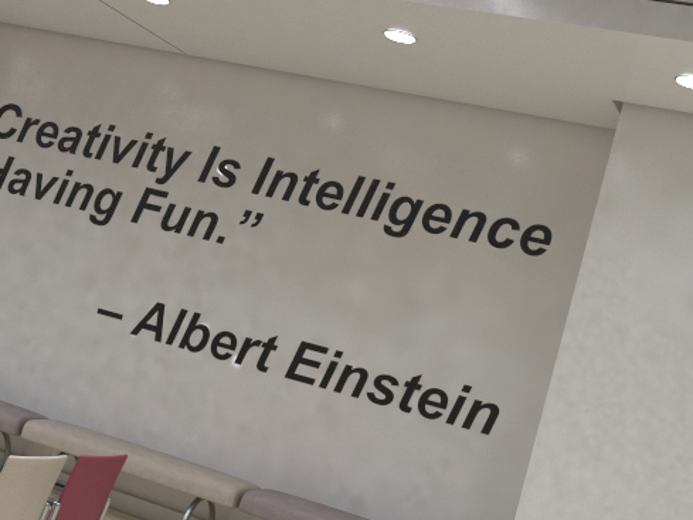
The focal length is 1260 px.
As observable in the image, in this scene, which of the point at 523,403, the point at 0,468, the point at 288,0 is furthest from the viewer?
the point at 0,468

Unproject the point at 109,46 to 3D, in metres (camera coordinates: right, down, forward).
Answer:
(-1.89, -1.70, 10.04)

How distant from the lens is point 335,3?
703 cm

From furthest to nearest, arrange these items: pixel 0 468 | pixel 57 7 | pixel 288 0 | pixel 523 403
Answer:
pixel 0 468, pixel 57 7, pixel 523 403, pixel 288 0

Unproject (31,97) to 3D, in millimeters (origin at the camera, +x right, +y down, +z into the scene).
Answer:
(-2569, -1329, 10232)

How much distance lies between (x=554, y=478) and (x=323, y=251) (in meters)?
2.55

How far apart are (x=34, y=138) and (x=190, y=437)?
2.82 m

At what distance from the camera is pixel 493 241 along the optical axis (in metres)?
8.74

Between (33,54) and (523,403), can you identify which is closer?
(523,403)

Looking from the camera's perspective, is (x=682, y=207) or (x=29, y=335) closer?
(x=682, y=207)

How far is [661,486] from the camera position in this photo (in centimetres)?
732

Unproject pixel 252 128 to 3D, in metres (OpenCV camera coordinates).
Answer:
(-0.71, -0.99, 9.49)

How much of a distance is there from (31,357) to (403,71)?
3.84m

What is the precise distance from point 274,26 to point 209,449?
3.21 m

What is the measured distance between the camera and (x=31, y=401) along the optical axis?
388 inches

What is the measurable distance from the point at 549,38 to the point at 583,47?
18cm

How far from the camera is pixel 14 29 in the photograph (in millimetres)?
10375

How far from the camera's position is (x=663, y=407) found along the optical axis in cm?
738

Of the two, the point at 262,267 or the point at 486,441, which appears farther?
the point at 262,267

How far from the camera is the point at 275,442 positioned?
29.8ft

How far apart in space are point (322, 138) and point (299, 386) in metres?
1.83

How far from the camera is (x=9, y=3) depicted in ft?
31.0

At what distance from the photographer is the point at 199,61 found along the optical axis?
973cm
